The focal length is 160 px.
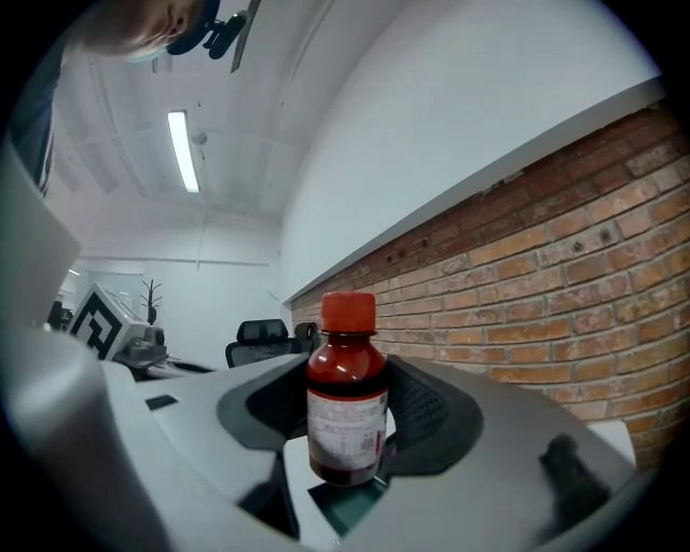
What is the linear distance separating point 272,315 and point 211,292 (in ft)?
3.599

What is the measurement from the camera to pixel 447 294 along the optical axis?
0.497 meters

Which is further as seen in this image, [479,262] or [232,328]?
[232,328]

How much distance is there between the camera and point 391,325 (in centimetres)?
71.1

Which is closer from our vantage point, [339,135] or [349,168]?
[349,168]

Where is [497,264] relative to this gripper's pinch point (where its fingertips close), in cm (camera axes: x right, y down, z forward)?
(42.5, -8.5, 25.7)

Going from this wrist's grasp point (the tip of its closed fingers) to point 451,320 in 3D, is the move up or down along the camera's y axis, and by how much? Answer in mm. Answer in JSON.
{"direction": "down", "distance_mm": 96}

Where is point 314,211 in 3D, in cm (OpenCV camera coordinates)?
(-28.6, -53.7, 129.9)

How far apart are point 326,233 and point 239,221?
8.708ft

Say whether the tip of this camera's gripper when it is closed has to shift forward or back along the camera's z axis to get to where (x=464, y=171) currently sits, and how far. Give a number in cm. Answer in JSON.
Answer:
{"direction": "forward", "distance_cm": 21.1}

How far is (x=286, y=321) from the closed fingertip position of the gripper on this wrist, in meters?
2.845

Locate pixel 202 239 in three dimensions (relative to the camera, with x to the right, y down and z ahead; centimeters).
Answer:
(-259.1, -63.9, 228.8)

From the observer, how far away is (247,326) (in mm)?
1028

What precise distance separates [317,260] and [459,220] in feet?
3.059

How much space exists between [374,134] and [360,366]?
910 mm

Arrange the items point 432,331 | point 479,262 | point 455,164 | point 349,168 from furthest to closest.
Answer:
1. point 349,168
2. point 432,331
3. point 479,262
4. point 455,164

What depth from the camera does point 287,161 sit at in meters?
1.891

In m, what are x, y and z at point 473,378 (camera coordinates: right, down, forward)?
(0.052, 0.043, 0.051)

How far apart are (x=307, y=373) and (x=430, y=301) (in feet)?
1.884

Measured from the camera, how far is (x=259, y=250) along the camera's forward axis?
2.791 meters

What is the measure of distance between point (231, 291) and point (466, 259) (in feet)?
10.045

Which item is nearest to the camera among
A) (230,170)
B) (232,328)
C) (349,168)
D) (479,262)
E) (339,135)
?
(479,262)

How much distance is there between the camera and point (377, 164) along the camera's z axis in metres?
0.609

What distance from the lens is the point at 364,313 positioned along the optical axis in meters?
0.082

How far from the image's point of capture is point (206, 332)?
2031mm

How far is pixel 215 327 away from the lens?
212.6cm

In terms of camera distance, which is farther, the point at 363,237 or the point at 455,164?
the point at 363,237
